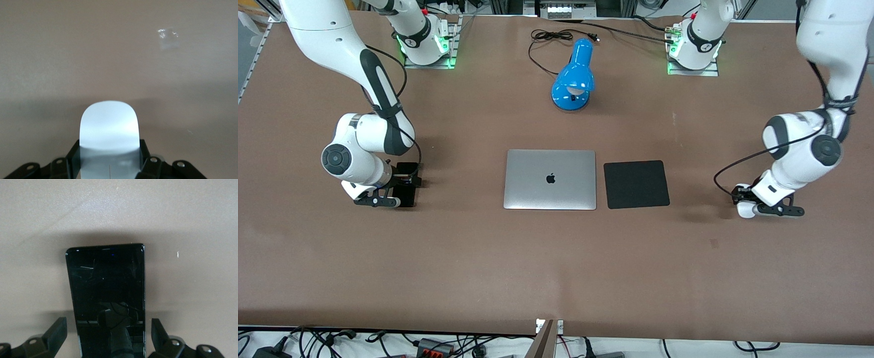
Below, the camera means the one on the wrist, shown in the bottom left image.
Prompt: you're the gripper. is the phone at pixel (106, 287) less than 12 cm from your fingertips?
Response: Yes.

